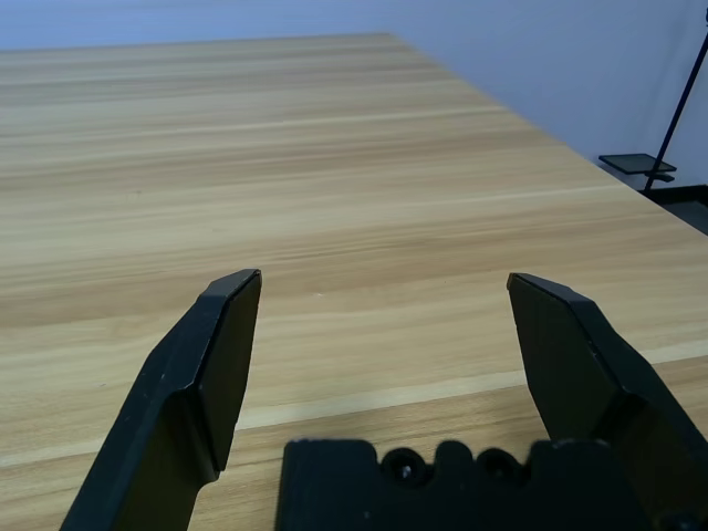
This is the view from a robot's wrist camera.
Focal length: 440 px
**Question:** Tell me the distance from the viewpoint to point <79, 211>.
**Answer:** 13.2 in

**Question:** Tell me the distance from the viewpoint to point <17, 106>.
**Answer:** 21.9 in

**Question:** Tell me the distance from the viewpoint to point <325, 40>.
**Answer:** 28.7 in

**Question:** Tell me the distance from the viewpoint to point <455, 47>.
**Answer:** 32.2 in

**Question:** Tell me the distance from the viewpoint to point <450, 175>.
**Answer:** 13.6 in

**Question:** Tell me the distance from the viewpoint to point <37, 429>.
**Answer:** 6.9 in

